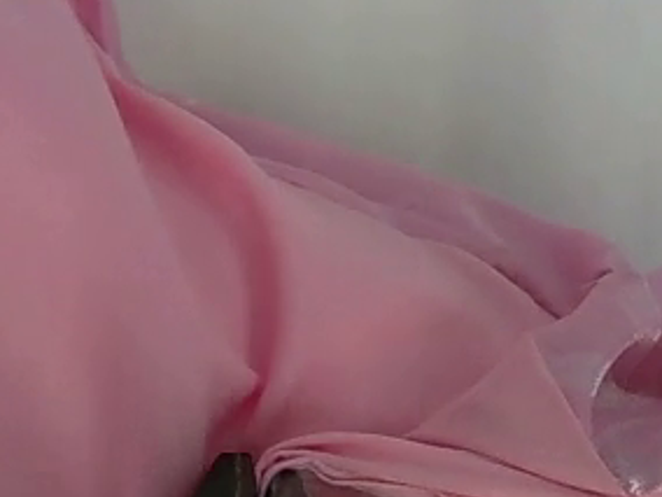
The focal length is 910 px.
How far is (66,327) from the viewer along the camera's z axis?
0.532 ft

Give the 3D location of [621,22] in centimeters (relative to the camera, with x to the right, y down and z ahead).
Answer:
(10.7, -8.3, 36.2)

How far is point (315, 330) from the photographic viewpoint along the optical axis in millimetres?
171

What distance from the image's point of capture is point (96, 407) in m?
0.16

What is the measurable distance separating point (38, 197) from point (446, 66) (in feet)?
0.69

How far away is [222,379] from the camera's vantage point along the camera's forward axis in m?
0.16

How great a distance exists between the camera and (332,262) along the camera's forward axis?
17.6 centimetres

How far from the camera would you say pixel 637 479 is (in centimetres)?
14.7

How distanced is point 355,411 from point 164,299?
0.135 ft

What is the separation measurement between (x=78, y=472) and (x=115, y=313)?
0.03 metres

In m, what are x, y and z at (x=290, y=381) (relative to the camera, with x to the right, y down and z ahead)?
(-0.008, 0.025, 0.167)

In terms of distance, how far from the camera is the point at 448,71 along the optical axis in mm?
346

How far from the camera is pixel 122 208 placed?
167mm

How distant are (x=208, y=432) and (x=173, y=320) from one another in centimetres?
2.1

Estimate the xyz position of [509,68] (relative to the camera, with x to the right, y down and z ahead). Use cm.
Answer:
(6.4, -6.5, 35.2)

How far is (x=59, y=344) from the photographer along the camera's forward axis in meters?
0.16
